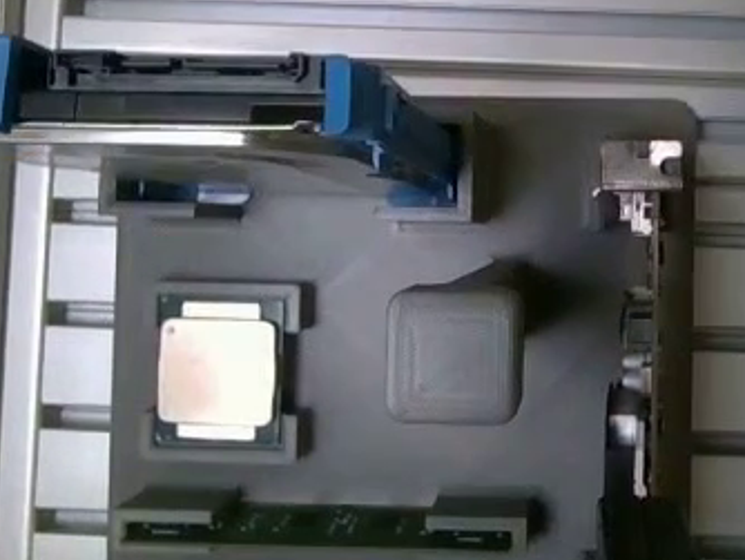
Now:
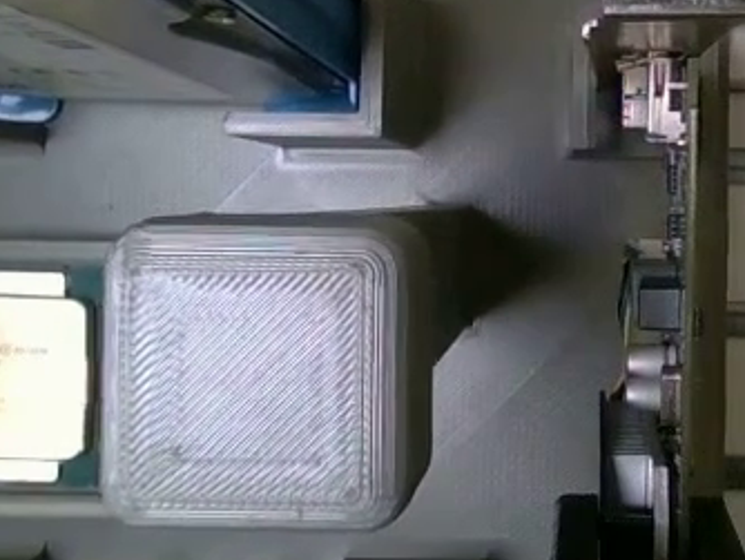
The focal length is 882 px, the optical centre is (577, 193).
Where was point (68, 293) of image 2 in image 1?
[262, 317]
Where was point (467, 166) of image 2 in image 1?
[520, 235]
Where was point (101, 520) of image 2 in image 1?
[280, 467]
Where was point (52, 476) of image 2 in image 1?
[251, 437]
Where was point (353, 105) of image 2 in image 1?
[452, 202]
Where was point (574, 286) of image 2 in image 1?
[589, 314]
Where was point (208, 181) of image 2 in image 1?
[348, 244]
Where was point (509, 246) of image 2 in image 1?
[546, 287]
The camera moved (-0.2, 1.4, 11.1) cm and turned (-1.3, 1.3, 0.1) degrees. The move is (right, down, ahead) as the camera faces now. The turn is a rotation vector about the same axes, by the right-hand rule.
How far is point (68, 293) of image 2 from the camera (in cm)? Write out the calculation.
In image 1: (262, 317)
Lens distortion: small
Without the rotation = (262, 317) rotated by (1.3, -1.3, -0.1) degrees = (240, 298)
Disparity in x = 240 - 68 = 172 px
Pixels from centre = 240 - 577 = -337 px
Depth = (focal length · move right - pixels from centre · move ahead) / disparity = (882 · (-0.2) - (-337) · 11.1) / 172 = (-176.4 - (-3740.7)) / 172 = 3564.3 / 172 = 20.7 cm
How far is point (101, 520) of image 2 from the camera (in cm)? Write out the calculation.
In image 1: (280, 467)
Lens distortion: small
Without the rotation = (280, 467) rotated by (1.3, -1.3, -0.1) degrees = (260, 448)
Disparity in x = 260 - 101 = 159 px
Pixels from centre = 260 - 577 = -317 px
Depth = (focal length · move right - pixels from centre · move ahead) / disparity = (882 · (-0.2) - (-317) · 11.1) / 159 = (-176.4 - (-3518.7)) / 159 = 3342.3 / 159 = 21.0 cm
